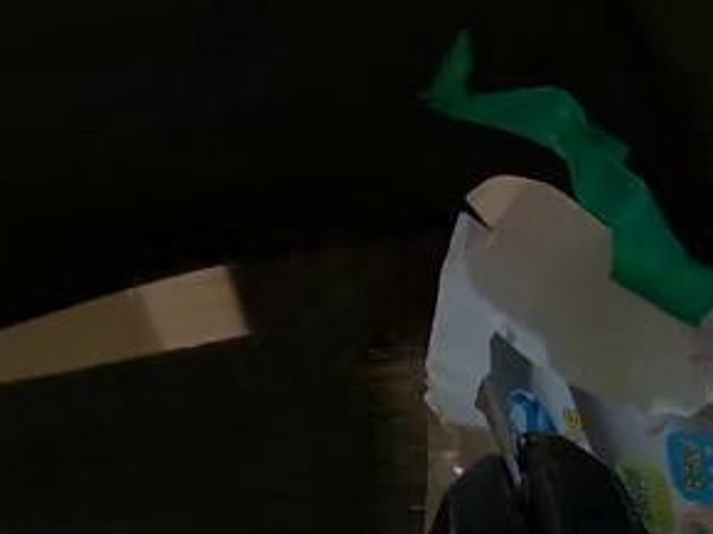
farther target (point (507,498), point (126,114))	Point (126,114)
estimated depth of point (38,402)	15.3in
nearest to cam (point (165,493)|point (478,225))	Point (478,225)
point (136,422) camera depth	15.1in
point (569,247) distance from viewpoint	5.2in
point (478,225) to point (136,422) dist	10.9in
